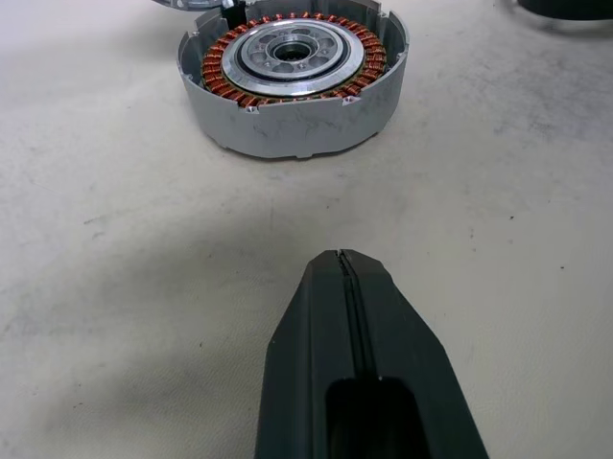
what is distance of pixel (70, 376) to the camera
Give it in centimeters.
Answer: 10.7 cm from the camera.
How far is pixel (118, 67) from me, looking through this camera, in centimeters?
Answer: About 20.1 cm from the camera.
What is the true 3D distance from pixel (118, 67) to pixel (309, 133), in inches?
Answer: I'd say 5.2 in.
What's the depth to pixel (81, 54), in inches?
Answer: 8.3 in, roughly.
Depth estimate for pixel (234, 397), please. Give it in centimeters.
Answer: Pixel (234, 397) sits about 10.1 cm away.
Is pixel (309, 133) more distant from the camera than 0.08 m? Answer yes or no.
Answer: Yes.
